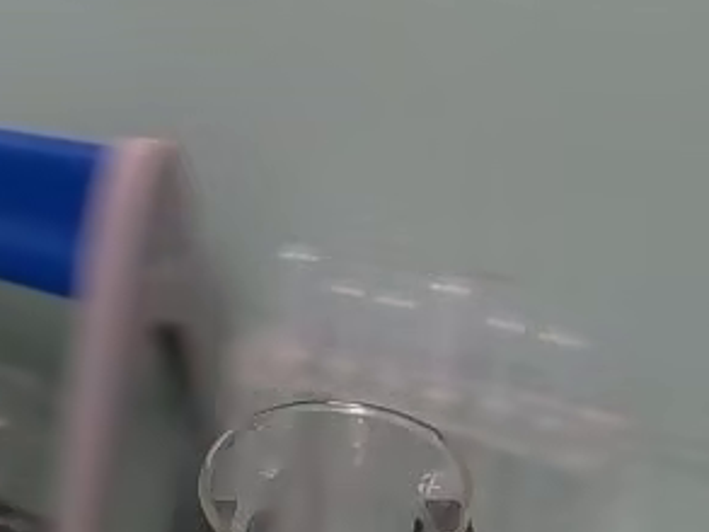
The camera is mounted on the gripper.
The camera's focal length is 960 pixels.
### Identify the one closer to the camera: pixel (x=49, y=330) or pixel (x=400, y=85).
Pixel (x=400, y=85)

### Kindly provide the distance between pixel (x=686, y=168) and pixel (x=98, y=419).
257 millimeters

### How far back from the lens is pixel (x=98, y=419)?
393 millimeters

